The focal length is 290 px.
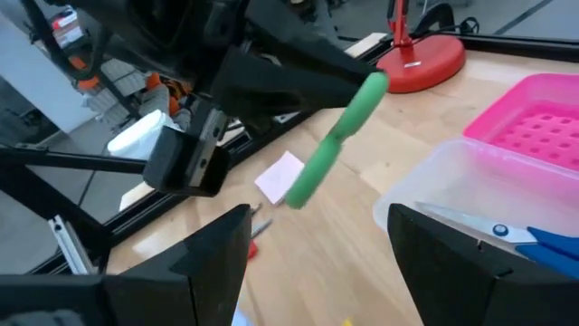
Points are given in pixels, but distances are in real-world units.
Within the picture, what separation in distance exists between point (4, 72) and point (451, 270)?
18.809ft

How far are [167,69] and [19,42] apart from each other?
543.0cm

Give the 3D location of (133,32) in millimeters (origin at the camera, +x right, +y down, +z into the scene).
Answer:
(-77, -64, 142)

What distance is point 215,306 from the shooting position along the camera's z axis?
71 millimetres

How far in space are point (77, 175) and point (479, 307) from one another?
445.2 centimetres

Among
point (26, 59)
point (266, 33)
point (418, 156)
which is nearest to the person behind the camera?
point (266, 33)

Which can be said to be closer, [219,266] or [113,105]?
[219,266]

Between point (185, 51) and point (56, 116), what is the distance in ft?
18.55

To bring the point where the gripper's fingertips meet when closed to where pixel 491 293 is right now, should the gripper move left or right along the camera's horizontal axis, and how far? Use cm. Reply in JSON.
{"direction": "right", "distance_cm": 3.0}

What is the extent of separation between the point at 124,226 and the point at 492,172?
572 millimetres

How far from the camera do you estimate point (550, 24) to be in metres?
1.81

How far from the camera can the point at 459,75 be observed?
451mm

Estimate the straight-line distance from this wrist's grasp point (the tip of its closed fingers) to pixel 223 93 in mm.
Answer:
83

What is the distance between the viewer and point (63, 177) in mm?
3758

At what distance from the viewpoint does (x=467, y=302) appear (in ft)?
0.21

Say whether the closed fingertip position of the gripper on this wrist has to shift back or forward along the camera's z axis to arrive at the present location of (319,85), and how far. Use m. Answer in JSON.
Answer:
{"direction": "forward", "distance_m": 0.041}

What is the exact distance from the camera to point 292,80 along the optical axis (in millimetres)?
153

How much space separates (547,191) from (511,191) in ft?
0.09

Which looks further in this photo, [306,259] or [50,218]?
[50,218]

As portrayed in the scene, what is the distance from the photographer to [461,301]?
6.7 centimetres

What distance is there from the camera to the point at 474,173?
12.09 inches

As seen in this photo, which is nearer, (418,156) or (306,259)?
(306,259)

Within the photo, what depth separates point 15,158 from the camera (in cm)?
41.6

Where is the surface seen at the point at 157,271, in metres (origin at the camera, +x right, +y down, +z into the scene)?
(-0.027, 0.022, 0.059)

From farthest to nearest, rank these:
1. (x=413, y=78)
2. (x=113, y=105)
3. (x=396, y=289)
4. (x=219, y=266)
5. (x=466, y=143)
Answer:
(x=113, y=105) > (x=413, y=78) > (x=466, y=143) > (x=396, y=289) > (x=219, y=266)

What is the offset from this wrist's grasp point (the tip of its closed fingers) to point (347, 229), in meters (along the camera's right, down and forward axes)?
(0.054, 0.056, 0.224)

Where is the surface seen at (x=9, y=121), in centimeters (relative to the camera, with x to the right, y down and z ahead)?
(-423.7, -63.0, 436.2)
